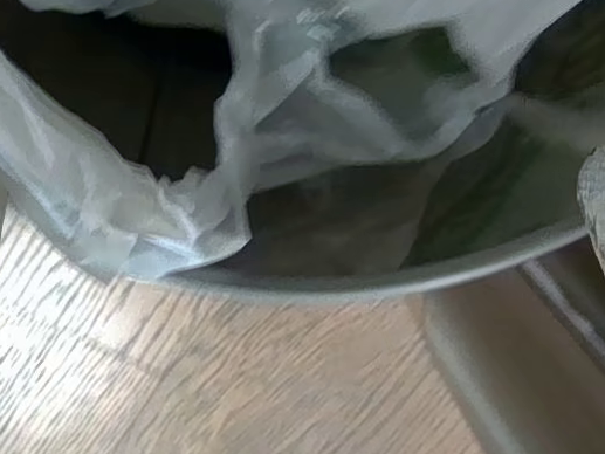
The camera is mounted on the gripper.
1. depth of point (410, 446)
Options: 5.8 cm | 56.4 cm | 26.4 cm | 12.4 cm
56.4 cm
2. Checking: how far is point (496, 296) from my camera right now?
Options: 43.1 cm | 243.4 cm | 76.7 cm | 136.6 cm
43.1 cm
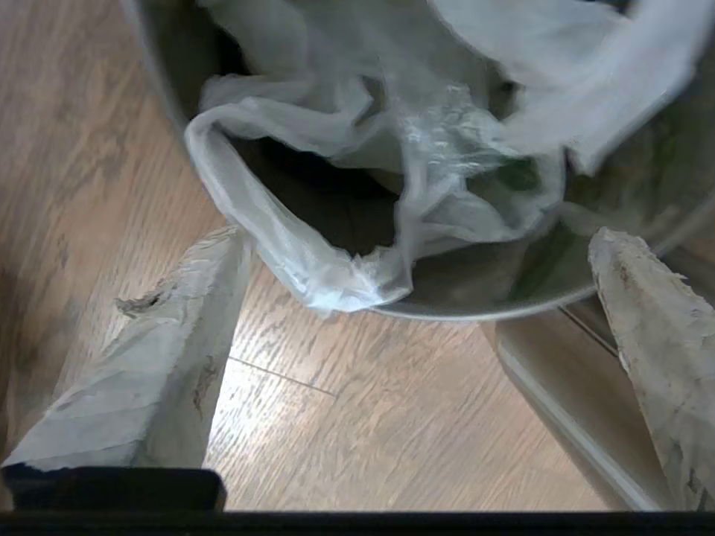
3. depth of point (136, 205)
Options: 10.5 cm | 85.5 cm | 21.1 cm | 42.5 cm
42.5 cm
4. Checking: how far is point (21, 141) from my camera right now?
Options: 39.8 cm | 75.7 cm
39.8 cm
